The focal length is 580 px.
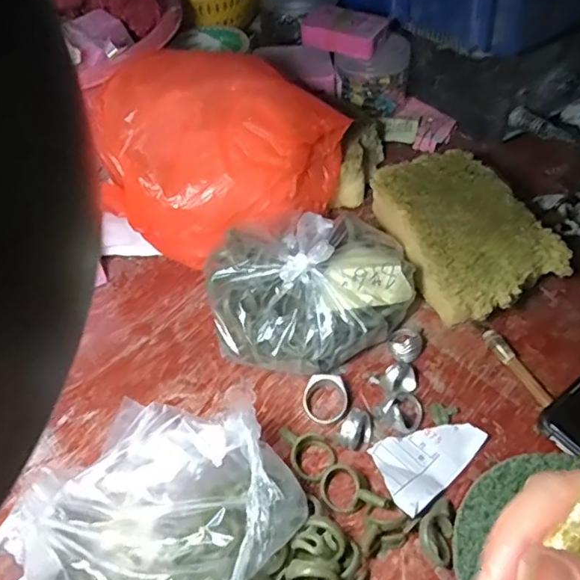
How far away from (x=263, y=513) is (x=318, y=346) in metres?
0.114

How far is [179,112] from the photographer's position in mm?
394

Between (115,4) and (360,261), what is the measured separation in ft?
1.005

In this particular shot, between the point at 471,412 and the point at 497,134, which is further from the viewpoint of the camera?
the point at 497,134

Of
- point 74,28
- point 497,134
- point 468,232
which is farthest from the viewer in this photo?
point 497,134

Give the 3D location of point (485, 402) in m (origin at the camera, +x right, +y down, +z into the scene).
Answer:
(0.121, 0.069, 0.362)

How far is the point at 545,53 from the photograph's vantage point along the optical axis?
478mm

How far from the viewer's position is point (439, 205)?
41.8 cm

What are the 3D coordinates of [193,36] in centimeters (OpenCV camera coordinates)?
(-10.2, -27.1, 61.4)

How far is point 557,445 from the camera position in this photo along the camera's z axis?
331 mm

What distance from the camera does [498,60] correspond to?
0.486 metres

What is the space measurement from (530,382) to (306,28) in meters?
0.362

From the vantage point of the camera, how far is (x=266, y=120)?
39.8 cm

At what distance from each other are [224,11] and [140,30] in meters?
0.136

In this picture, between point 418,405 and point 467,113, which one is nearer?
point 418,405

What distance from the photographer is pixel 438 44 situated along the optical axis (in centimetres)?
52.0

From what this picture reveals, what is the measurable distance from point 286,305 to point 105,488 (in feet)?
0.482

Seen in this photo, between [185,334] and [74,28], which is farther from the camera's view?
[74,28]

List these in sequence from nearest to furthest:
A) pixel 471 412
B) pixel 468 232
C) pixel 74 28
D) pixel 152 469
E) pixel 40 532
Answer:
pixel 40 532
pixel 152 469
pixel 471 412
pixel 468 232
pixel 74 28

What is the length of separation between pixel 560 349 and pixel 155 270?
0.291 m

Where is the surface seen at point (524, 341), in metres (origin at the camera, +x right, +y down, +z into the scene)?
(0.156, 0.034, 0.389)

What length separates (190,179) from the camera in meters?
0.383

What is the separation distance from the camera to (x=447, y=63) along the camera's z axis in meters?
0.528
